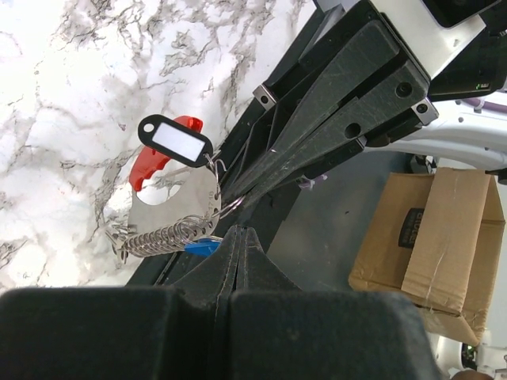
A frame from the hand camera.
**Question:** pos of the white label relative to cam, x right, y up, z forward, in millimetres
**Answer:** -44, 30, 192

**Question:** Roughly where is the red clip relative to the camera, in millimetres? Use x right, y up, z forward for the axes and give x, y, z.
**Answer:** -89, 27, 262

